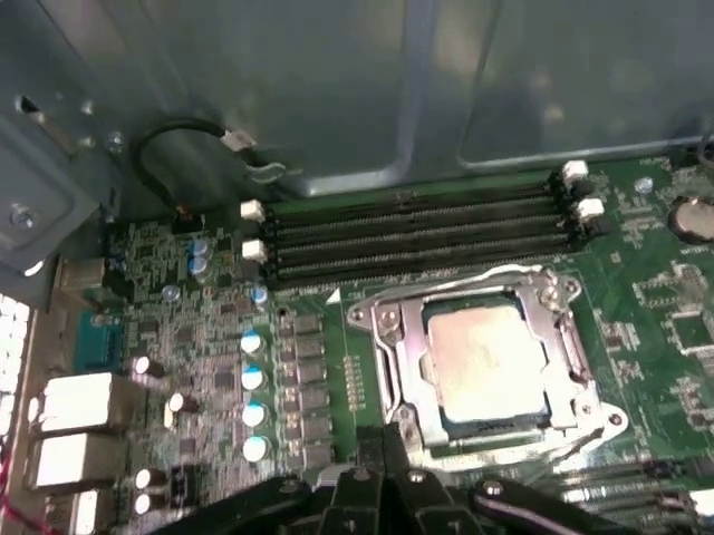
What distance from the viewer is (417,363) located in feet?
0.578

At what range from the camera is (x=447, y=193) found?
21.2cm

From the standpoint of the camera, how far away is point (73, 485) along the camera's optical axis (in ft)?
0.482

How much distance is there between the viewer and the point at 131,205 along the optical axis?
7.92 inches

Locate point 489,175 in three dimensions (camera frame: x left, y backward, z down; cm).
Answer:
(-6.6, -21.5, -4.7)

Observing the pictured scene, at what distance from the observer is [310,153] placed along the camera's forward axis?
0.193m

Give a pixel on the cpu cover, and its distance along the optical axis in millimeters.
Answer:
(407, 372), 176 millimeters

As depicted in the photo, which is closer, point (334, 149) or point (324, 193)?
point (334, 149)

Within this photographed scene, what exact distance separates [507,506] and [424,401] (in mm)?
70

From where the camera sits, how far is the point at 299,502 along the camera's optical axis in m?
0.101

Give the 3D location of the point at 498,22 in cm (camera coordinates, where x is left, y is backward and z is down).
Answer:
(-4.7, -14.3, -8.1)

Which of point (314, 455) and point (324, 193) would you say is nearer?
point (314, 455)

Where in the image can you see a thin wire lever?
(469,281)

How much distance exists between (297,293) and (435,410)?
0.076 metres

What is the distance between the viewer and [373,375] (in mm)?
181

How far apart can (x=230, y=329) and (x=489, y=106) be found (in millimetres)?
142

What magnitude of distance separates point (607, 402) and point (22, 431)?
212mm

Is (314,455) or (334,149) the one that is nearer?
(314,455)

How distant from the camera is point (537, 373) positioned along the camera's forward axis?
0.565ft
